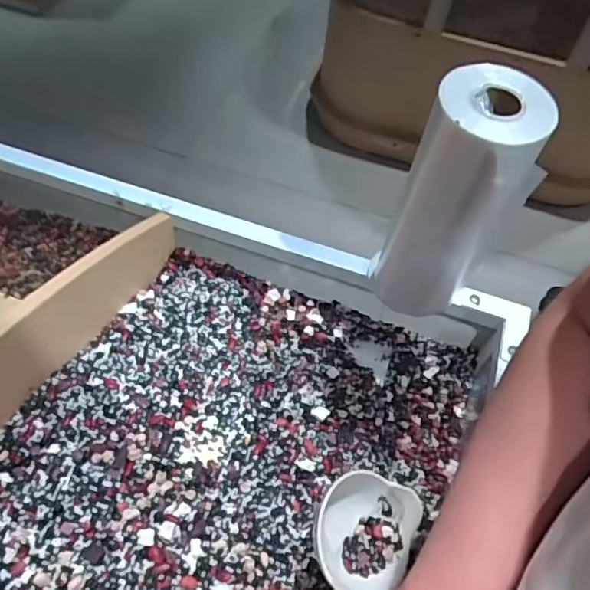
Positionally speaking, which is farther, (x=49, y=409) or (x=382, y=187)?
(x=382, y=187)

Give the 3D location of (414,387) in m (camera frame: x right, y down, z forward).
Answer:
(0.146, 0.113, 0.681)

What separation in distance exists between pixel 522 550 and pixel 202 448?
0.29 meters

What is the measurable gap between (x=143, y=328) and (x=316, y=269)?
21.0 centimetres

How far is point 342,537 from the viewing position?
0.53 meters

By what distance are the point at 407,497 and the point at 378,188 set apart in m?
1.34

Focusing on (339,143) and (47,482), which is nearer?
(47,482)

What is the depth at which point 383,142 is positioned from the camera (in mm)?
1770

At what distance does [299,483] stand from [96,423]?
0.20 meters

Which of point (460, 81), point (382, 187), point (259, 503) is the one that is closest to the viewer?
point (460, 81)

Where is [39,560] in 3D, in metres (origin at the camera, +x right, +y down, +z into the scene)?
(-0.196, 0.204, 0.428)

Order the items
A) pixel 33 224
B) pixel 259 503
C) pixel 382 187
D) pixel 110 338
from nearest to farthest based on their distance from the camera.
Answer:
pixel 259 503
pixel 110 338
pixel 33 224
pixel 382 187

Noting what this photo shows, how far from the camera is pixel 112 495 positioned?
1.553 ft

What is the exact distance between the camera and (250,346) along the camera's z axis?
64.8cm

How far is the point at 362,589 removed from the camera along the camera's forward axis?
19.76 inches

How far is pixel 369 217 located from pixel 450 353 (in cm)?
107.1

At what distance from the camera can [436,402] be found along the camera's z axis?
67.6cm

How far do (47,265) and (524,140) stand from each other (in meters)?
0.57

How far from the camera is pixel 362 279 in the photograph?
65.0 cm

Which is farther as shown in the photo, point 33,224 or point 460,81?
point 33,224

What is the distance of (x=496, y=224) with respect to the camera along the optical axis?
170.8cm

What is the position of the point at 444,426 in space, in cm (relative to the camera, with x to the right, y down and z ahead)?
(17.6, 15.5, 65.8)

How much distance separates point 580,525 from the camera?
30.9 centimetres
